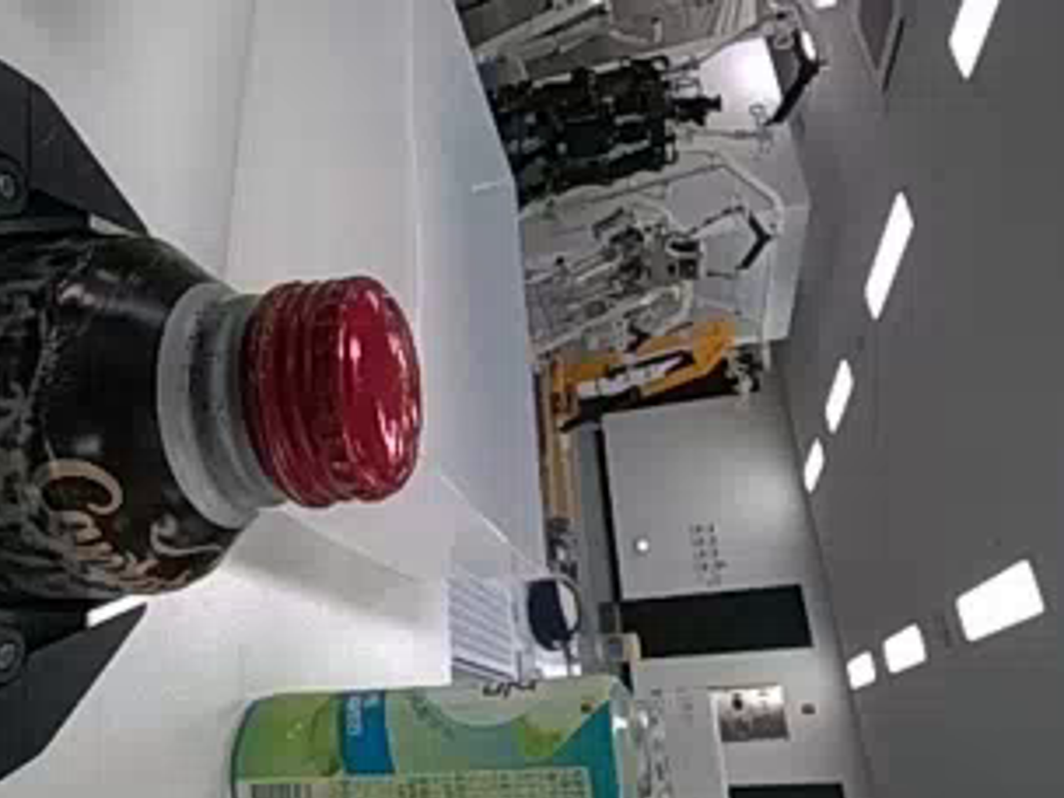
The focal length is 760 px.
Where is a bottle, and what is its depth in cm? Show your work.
Location: (502, 761)
Edges: (232, 757), (663, 757)
Apparent span = 663 - 232 = 431 px
Actual span ≈ 15.9 cm
Depth = focal length * actual span / apparent span = 760 * 15.9 / 431 = 28.0 cm
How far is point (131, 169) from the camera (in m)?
0.284
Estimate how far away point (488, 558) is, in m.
0.448
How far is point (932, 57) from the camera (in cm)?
402.5
